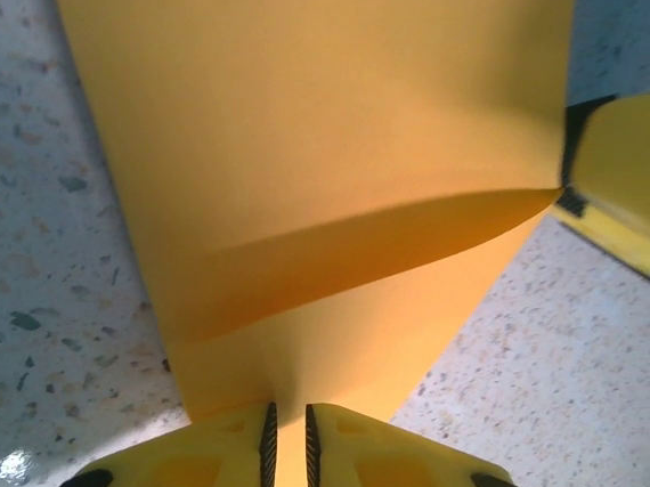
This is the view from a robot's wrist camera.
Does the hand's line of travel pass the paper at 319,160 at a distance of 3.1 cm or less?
no
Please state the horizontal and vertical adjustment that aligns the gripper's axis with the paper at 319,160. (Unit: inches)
right 0.2 / up 2.0
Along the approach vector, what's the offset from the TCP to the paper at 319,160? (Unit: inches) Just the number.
0.9
